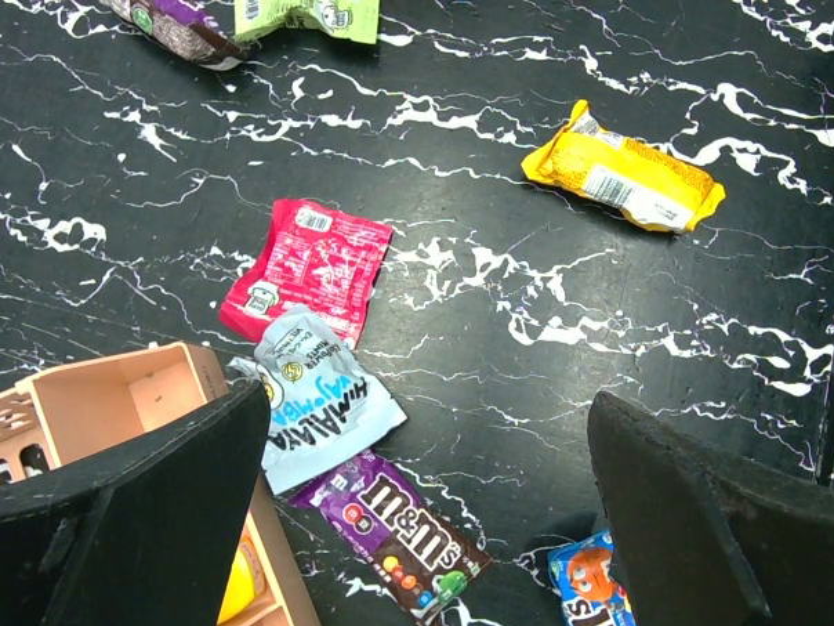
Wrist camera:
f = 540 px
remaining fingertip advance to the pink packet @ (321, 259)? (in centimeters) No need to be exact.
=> 19
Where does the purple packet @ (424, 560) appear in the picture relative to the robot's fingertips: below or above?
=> below
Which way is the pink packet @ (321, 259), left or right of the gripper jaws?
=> left
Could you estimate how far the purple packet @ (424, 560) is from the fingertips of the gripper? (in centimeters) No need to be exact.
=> 21
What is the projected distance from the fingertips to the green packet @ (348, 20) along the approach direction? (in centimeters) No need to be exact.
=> 32
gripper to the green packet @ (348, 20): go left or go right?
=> left
